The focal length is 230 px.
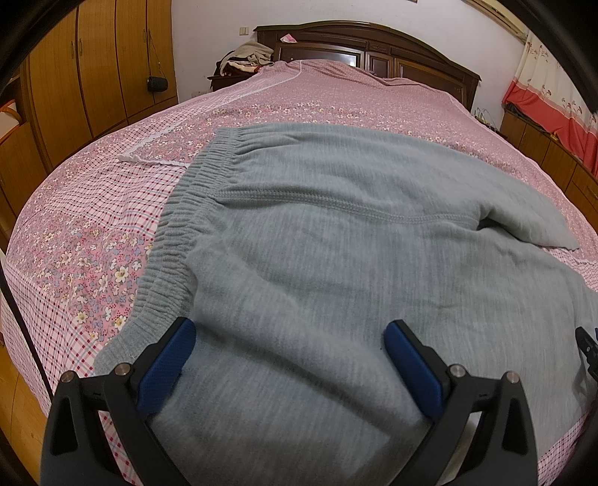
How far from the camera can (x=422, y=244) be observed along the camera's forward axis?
12.4 cm

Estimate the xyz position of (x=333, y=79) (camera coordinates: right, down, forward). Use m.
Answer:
(0.257, -1.022, 1.018)

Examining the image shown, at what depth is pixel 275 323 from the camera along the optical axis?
90 mm

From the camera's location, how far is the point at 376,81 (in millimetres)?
1129

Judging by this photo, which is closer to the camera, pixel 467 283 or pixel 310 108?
pixel 467 283

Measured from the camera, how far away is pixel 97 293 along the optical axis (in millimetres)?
108

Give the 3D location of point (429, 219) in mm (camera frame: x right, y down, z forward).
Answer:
(101, -26, 141)

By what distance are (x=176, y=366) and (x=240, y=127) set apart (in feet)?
0.854

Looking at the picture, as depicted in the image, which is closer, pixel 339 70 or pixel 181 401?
pixel 181 401

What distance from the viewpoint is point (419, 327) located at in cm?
9.7

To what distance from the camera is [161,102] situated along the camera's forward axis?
1552 millimetres

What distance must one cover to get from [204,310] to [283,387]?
0.048 meters

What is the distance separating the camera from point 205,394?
0.253 ft

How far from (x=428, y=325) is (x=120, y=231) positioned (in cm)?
20.6

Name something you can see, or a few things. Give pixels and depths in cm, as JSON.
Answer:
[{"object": "bed", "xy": [93, 224], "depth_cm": 14.4}, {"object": "pants", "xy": [317, 231], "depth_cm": 13.1}, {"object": "waistband", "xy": [179, 224], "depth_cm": 13.2}]

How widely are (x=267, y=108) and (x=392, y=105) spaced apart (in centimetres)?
40.2

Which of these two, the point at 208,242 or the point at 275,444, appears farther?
the point at 208,242

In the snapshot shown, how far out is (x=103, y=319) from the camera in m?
0.100
